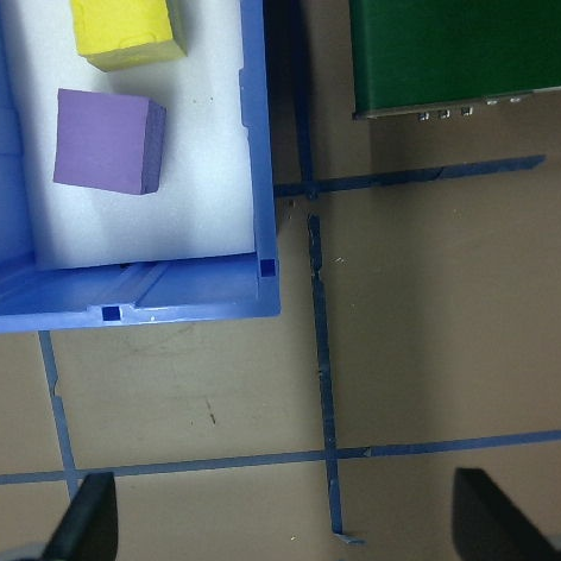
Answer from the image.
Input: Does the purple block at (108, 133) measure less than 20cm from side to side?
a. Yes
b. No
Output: a
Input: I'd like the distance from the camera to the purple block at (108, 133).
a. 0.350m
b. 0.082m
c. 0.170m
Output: a
